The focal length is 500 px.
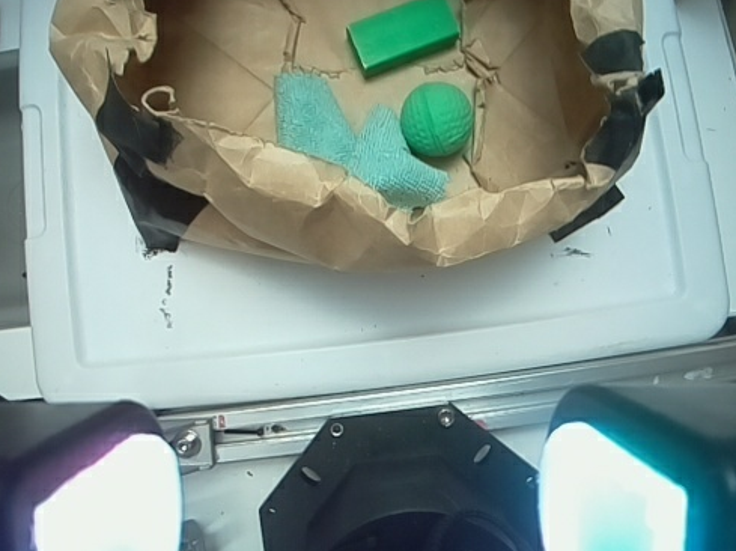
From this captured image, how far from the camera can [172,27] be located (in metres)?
0.289

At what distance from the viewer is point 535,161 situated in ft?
0.954

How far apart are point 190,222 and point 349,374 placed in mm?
120

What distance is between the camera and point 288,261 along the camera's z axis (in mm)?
284

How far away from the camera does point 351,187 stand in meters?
0.174

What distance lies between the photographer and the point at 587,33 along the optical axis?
20.2 centimetres

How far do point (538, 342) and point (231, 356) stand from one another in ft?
0.573

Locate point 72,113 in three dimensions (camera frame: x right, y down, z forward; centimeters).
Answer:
(-18.0, -9.8, 28.5)

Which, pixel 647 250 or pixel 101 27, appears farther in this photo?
pixel 647 250

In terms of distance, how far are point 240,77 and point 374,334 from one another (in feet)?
0.566

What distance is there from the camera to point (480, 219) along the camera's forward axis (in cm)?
18.1

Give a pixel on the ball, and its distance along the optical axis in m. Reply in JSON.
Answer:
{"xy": [437, 119], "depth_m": 0.265}

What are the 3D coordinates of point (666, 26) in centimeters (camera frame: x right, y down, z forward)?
(18.5, -15.3, 29.4)

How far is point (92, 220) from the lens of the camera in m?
0.283

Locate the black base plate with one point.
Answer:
(407,520)

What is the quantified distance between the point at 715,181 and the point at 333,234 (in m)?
0.257

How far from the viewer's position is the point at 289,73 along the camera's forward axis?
0.920ft

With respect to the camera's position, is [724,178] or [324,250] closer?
[324,250]

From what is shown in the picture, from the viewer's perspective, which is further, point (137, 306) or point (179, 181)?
point (137, 306)
